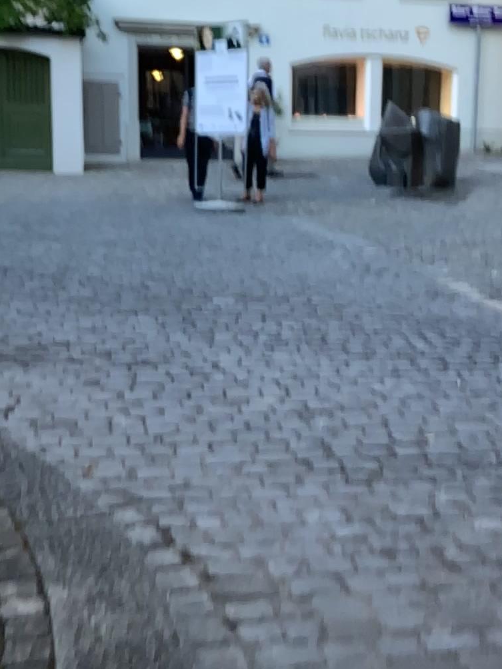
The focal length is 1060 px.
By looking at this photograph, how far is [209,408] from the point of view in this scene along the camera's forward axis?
457 cm

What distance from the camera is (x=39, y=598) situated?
8.36ft

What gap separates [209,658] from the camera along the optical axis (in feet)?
8.18

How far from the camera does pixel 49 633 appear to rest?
239cm

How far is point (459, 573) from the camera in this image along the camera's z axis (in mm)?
3066

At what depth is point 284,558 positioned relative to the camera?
313 centimetres

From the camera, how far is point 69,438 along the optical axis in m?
3.97

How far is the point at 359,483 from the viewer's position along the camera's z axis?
380cm
